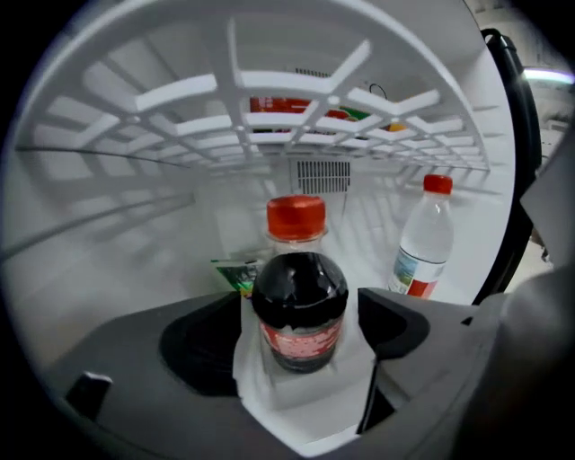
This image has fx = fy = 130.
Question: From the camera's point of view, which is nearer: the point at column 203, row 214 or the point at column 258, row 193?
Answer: The point at column 203, row 214.

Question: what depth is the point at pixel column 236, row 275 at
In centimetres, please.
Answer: 13.8 centimetres.

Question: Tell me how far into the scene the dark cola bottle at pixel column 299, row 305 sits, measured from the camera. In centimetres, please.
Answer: 8.3 centimetres.

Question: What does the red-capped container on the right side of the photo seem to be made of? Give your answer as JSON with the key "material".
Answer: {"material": "plastic"}

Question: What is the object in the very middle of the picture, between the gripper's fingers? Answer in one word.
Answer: Bottle

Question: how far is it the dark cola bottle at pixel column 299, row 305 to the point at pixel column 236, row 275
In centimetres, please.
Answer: 8.8 centimetres.

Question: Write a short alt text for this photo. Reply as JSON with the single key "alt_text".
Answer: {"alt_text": "Wrist-camera view of a gripper around a red-capped bottle of dark drink inside a white fridge, with a clear bottle to the right and a slatted shelf above."}

